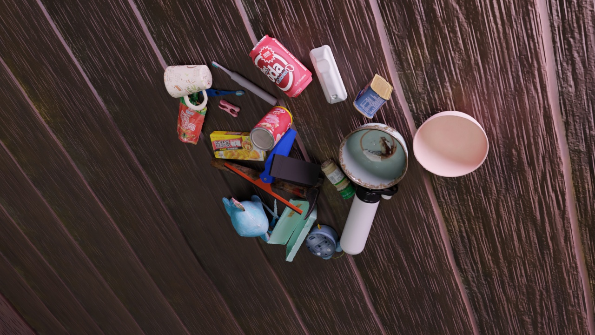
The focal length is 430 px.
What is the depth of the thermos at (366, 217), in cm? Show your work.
Opposite edges: (393, 185), (353, 254)
Actual span across the line of sight: about 21.1 cm
Span in pixels = sqrt((393 - 353)^2 + (254 - 185)^2) = 80 px
Depth = focal length * actual span / span in pixels = 430 * 21.1 / 80 = 113.4 cm
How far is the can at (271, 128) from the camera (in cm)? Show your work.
Opposite edges: (287, 109), (255, 147)
Actual span across the line of sight: about 12.1 cm
Span in pixels = sqrt((287 - 255)^2 + (147 - 109)^2) = 50 px
Depth = focal length * actual span / span in pixels = 430 * 12.1 / 50 = 104.1 cm
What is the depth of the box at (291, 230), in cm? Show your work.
Opposite edges: (315, 208), (285, 260)
Actual span across the line of sight: about 17.0 cm
Span in pixels = sqrt((315 - 285)^2 + (260 - 208)^2) = 60 px
Depth = focal length * actual span / span in pixels = 430 * 17.0 / 60 = 121.8 cm
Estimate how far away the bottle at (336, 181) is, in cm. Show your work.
Opposite edges: (324, 161), (352, 196)
Actual span across the line of sight: about 11.6 cm
Span in pixels = sqrt((352 - 324)^2 + (196 - 161)^2) = 45 px
Depth = focal length * actual span / span in pixels = 430 * 11.6 / 45 = 110.8 cm
